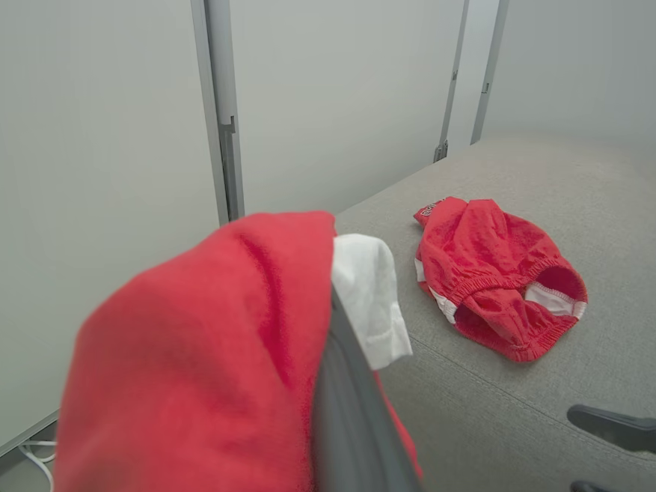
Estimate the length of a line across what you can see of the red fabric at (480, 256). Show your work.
Real size ≈ 21.5 cm
Edge pixels: (435, 203), (553, 343)
Size in the image = sqrt((553 - 435)^2 + (343 - 203)^2) = 183 px
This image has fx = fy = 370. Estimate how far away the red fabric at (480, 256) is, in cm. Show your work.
Depth = focal length * real size / size in the image = 370 * 21.5 / 183 = 43.5 cm
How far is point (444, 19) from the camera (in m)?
1.162
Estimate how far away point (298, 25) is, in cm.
75.2
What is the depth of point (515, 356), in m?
0.347
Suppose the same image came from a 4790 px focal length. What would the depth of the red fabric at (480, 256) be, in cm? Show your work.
Depth = focal length * real size / size in the image = 4790 * 21.5 / 183 = 562.8 cm
